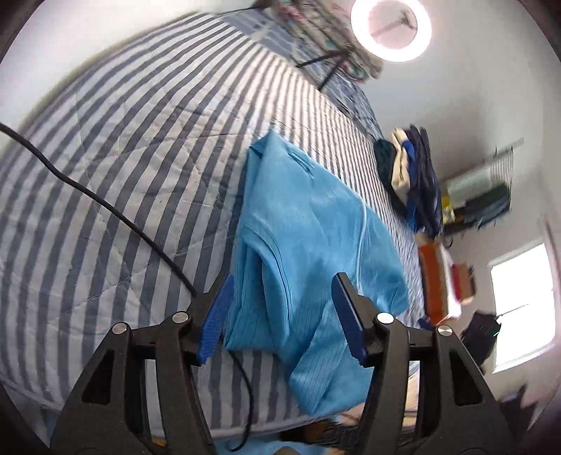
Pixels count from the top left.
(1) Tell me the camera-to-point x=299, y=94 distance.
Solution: ~45.6 cm.
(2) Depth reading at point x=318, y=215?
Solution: ~24.6 cm.
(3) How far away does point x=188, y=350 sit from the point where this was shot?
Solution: ~6.1 cm.
